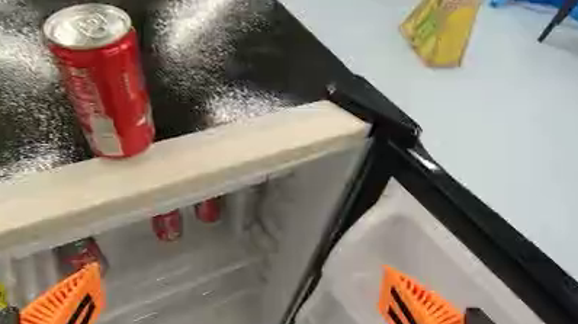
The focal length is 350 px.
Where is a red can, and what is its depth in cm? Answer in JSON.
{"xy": [108, 92], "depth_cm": 24.6}
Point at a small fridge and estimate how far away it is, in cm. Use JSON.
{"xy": [112, 176], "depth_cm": 28.3}
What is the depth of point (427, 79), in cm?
183.1
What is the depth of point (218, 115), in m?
0.337
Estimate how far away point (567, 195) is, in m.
1.399
